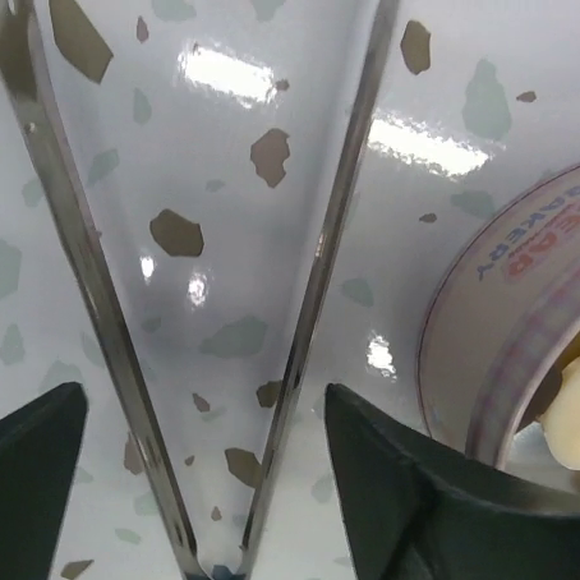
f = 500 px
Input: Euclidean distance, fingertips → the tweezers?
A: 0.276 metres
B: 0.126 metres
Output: B
